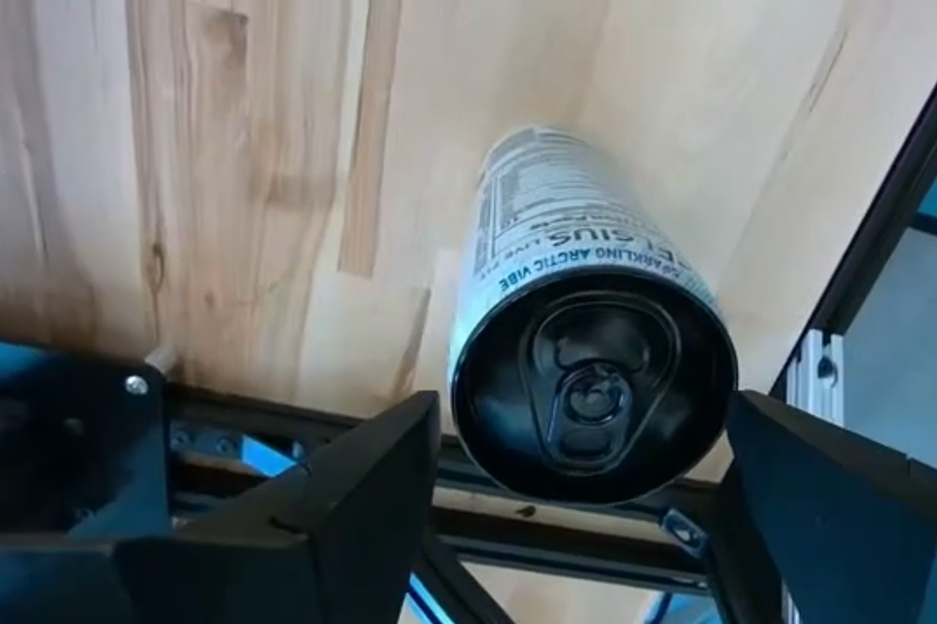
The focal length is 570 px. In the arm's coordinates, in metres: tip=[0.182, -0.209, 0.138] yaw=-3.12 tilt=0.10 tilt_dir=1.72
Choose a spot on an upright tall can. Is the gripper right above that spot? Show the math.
Upright tall can: at (580, 349)
Where the gripper would land: (591, 417)
Offset right in the image: about -0.003 m
Offset up in the image: about 0.014 m
Image right, in the arm's axes = (cos(yaw), sin(yaw)) = (cos(-3.12), sin(-3.12)) = (-1.000, -0.022)
Image up, in the arm's axes = (-sin(yaw), cos(yaw)) = (0.022, -1.000)
Move = offset right * image right + offset up * image up = -0.003 * (-1.000, -0.022) + 0.014 * (0.022, -1.000) = (0.003, -0.014) m
New position = tip + move = (0.182, -0.209) + (0.003, -0.014) = (0.185, -0.223) m
Distance to move = sqrt(0.003^2 + (-0.014)^2) = 0.014 m
Lined up (within 0.02 m)? 0.014 < 0.02, so yes
